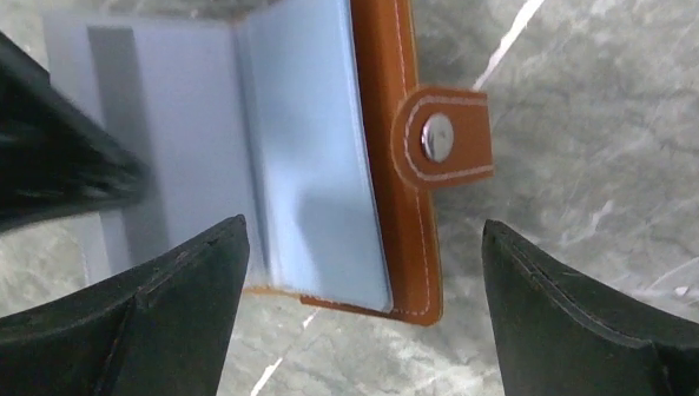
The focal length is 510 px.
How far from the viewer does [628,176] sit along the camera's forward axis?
5.72 inches

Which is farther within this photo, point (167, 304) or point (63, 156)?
point (63, 156)

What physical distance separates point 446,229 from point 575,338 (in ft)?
0.31

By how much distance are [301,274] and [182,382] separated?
6.4cm

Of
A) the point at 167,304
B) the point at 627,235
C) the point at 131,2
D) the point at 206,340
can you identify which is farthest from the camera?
the point at 131,2

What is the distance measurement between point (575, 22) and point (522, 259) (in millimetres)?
82

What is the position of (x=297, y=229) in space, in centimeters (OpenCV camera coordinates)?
(-1.6, 1.0, 16.4)

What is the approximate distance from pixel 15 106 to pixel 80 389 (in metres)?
0.08

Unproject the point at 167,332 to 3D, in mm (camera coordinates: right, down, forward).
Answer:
(-33, 25, 99)

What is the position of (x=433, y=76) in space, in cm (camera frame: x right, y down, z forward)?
(2.8, -4.0, 16.5)

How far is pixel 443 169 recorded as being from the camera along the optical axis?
0.13 metres

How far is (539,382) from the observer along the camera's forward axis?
94 millimetres

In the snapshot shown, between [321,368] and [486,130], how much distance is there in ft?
0.35

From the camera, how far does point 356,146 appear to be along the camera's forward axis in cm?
13.7

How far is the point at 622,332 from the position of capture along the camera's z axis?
2.68 inches

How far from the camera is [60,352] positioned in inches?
2.67

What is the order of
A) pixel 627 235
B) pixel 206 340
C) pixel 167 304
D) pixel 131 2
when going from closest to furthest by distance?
1. pixel 167 304
2. pixel 206 340
3. pixel 627 235
4. pixel 131 2

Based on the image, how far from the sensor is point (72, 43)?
0.465 feet

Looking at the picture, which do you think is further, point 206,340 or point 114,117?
point 114,117

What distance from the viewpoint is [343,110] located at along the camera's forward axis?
0.453ft

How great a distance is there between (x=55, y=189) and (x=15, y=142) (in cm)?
1.6

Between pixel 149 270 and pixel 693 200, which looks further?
pixel 693 200

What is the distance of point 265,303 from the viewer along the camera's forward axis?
200 mm
